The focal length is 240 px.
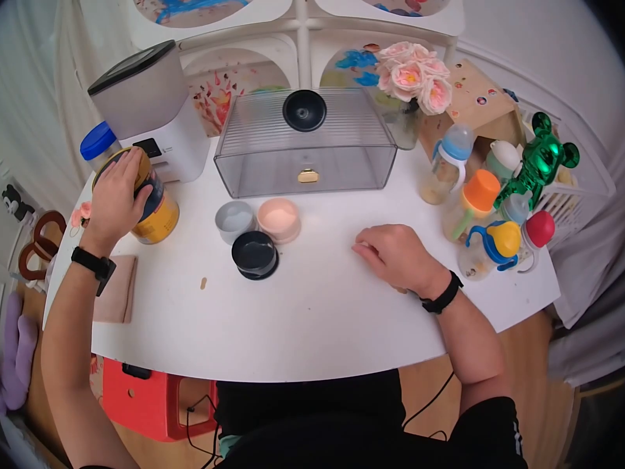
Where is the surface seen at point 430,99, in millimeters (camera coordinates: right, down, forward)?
(235, -255, 368)

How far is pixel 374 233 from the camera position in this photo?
0.345 metres

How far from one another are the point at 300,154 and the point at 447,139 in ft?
1.079

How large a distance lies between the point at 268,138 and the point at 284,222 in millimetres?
248

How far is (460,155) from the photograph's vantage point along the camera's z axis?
35.2cm

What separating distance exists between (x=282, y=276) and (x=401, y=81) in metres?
0.432

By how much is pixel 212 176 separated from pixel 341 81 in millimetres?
492

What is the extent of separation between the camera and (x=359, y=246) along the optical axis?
1.186ft

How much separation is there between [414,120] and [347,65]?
306 mm

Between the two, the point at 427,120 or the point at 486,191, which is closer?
the point at 486,191

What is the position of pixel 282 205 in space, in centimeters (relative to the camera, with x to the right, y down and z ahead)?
(-5.4, -5.3, 42.6)

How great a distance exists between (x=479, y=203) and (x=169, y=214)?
1.918ft

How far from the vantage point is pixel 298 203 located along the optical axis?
1.573ft

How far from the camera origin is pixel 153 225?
39.5 centimetres

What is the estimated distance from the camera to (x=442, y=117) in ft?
1.552

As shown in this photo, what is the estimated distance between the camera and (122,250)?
0.418 metres

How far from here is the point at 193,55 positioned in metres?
0.465

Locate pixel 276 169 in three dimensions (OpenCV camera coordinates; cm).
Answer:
(-7.9, -14.6, 52.0)

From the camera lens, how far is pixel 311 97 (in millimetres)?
376
